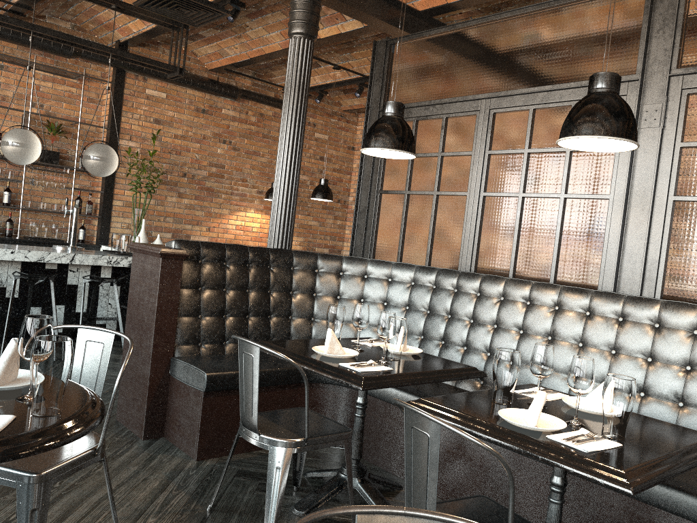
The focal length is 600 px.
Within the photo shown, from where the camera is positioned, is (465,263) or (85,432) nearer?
(85,432)

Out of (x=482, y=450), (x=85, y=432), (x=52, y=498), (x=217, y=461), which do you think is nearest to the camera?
(x=85, y=432)

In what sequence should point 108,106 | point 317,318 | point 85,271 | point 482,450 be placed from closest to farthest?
point 482,450 < point 317,318 < point 85,271 < point 108,106

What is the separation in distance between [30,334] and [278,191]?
126 inches

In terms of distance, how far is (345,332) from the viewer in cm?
429

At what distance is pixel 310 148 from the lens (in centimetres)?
986

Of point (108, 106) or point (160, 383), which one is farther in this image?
point (108, 106)

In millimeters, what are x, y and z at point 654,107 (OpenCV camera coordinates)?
(1779, -893, 3510)

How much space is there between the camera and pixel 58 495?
2.79 meters

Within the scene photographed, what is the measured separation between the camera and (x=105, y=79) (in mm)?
7992

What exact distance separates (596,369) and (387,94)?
3018 millimetres

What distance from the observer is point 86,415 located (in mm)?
1712

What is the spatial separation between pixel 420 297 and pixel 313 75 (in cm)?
539

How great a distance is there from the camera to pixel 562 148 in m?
3.92

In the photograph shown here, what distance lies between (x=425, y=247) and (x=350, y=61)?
3984 mm

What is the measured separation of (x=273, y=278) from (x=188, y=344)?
778 millimetres

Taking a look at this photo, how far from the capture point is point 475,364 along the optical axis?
3673 millimetres

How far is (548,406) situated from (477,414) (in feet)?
1.36

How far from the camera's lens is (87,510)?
2.68m

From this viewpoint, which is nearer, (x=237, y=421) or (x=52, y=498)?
(x=52, y=498)

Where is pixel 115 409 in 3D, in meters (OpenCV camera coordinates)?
(-1.58, 1.01, 4.10)

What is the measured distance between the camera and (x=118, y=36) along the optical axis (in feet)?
24.9

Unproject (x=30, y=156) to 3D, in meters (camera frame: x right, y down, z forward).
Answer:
(-2.96, -0.97, 5.62)
